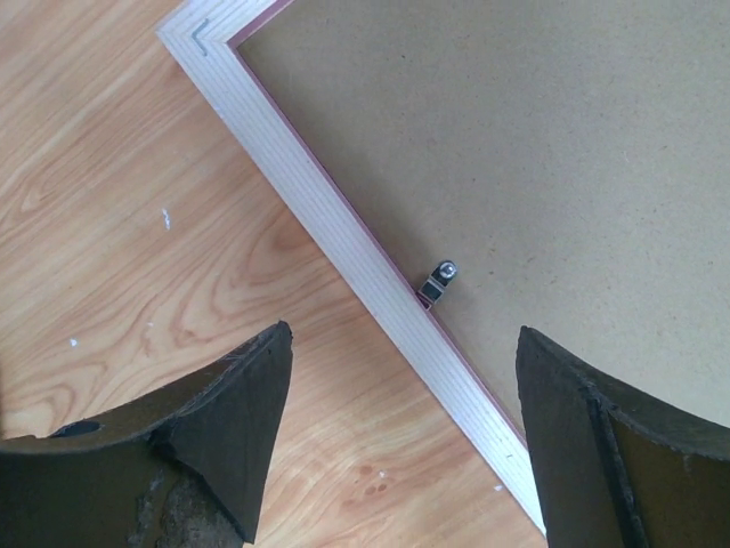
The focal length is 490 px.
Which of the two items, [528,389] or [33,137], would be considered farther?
[33,137]

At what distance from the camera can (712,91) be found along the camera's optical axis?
160 mm

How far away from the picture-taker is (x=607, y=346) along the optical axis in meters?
0.19

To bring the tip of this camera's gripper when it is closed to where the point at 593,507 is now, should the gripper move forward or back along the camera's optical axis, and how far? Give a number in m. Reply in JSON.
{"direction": "back", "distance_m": 0.063}

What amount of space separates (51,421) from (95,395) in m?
0.02

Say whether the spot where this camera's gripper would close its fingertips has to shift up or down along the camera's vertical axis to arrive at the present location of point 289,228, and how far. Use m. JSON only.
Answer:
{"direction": "up", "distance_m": 0.035}

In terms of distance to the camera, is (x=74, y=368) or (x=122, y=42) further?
(x=74, y=368)

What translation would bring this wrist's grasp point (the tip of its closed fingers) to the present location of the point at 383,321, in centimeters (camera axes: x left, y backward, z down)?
(0.4, -3.8, -0.1)

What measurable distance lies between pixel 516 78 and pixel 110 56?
136 millimetres

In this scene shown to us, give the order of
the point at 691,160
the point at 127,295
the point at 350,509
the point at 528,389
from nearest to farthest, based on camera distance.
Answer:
the point at 528,389 → the point at 691,160 → the point at 127,295 → the point at 350,509

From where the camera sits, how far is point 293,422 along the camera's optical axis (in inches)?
8.12

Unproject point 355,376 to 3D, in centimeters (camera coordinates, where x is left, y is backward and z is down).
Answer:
(0.3, -19.9, 4.1)

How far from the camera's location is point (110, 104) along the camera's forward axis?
0.575 feet

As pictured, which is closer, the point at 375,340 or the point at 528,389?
the point at 528,389

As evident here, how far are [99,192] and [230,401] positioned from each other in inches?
4.84

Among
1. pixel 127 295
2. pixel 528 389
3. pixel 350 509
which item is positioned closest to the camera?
pixel 528 389

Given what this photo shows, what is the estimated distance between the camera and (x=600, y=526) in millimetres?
82

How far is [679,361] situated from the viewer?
0.618 feet

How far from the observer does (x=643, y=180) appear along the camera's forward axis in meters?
0.17

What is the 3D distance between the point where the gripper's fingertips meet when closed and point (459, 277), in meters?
0.05

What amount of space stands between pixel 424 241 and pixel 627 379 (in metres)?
0.10

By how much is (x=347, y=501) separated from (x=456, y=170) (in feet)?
0.49

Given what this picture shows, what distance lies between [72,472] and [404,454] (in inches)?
6.77

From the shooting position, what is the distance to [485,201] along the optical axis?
0.577 feet

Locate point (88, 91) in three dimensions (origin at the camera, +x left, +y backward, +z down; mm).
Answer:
(93, -174, -62)

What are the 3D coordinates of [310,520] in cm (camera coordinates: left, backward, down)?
(2.4, -22.0, 10.9)

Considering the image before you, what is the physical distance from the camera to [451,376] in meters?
0.19
